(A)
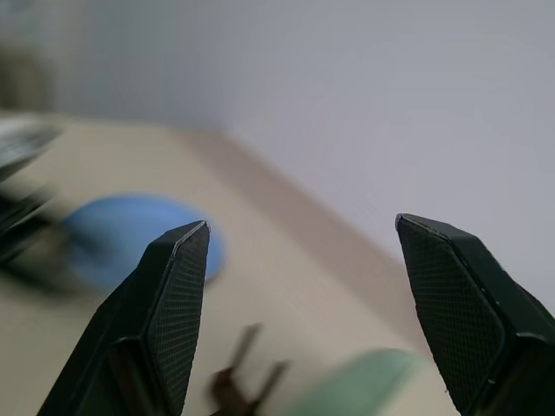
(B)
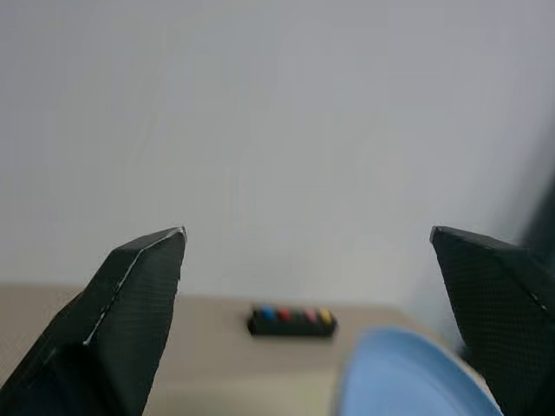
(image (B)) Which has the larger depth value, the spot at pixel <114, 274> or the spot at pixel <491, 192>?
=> The spot at pixel <491, 192>
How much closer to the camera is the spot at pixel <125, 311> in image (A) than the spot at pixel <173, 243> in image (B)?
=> 1.2 inches
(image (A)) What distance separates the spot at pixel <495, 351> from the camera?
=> 2.4 inches
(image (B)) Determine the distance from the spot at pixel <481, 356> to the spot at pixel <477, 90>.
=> 33.6 inches
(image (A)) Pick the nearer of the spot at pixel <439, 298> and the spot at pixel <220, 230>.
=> The spot at pixel <439, 298>
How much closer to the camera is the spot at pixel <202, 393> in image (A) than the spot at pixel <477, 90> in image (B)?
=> 17.8 inches
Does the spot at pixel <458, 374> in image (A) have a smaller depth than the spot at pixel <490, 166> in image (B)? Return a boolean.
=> True
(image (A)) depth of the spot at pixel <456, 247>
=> 2.9 inches
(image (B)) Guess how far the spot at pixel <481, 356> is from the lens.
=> 3.0 inches
